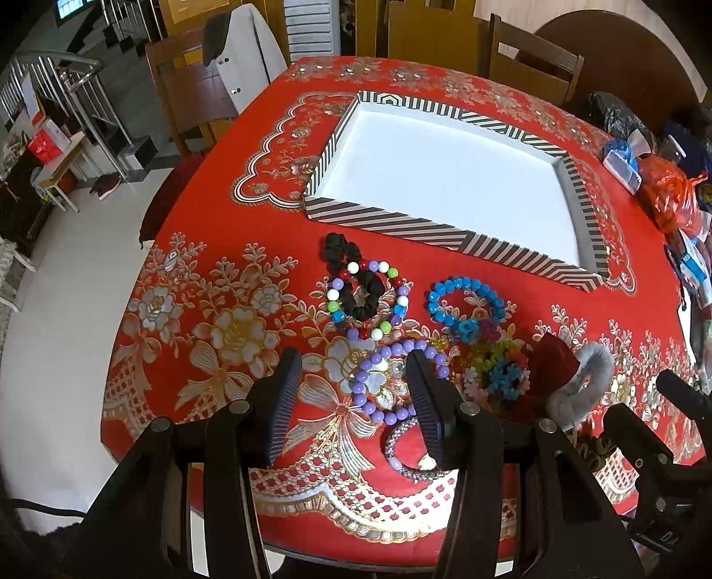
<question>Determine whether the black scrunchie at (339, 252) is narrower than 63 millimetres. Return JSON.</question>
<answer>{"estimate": true}</answer>
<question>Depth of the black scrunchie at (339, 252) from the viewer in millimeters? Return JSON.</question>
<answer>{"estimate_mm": 227}</answer>
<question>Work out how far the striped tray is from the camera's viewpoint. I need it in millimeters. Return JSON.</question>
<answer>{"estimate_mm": 204}</answer>
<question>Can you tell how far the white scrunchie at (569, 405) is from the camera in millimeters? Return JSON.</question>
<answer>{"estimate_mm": 153}</answer>
